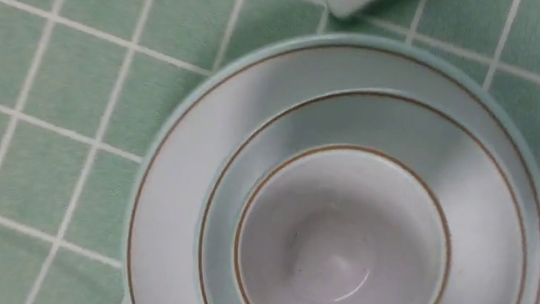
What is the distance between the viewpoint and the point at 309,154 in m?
0.33

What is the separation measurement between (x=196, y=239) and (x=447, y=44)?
0.463 feet

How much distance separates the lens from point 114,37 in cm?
35.5

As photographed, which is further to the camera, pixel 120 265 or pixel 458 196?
pixel 120 265

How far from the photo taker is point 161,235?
0.32 meters

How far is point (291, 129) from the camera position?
0.33 metres

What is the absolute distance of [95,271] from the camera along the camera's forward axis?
34.6 centimetres

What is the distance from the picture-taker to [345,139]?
1.080 feet

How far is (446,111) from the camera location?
1.043ft

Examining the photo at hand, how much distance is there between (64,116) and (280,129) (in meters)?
0.10

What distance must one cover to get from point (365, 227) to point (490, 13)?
0.11m

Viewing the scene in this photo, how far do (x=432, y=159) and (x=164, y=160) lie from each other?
0.12 meters

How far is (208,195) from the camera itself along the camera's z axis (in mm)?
324

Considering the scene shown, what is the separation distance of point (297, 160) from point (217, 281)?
6.3 centimetres

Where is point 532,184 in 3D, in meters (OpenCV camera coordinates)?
(0.110, 0.013, 0.310)

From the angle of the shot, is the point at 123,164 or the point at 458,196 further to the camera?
the point at 123,164

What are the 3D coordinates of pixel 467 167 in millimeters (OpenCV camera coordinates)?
(85, 7, 318)

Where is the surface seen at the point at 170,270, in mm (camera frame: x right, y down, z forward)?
(-42, 50, 323)

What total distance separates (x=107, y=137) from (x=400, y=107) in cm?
13.4

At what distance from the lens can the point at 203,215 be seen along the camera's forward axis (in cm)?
32.0

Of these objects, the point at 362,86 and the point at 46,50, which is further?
the point at 46,50
